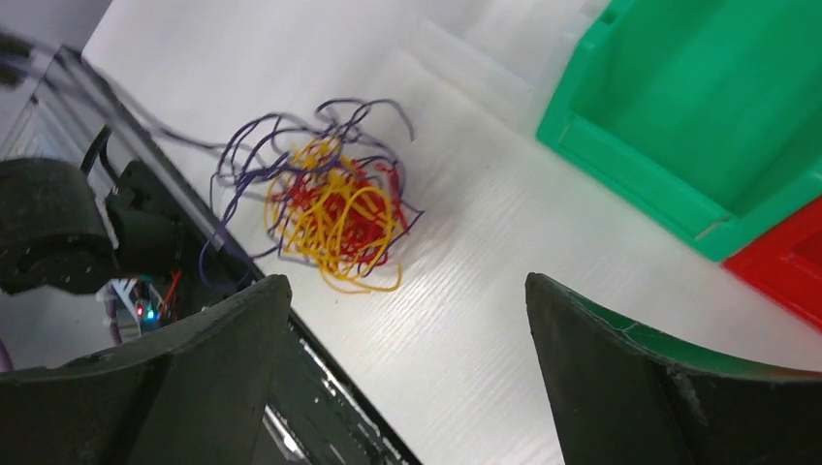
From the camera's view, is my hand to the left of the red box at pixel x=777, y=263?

yes

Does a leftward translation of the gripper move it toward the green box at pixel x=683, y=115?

no

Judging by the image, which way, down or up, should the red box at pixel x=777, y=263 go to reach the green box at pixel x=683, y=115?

up

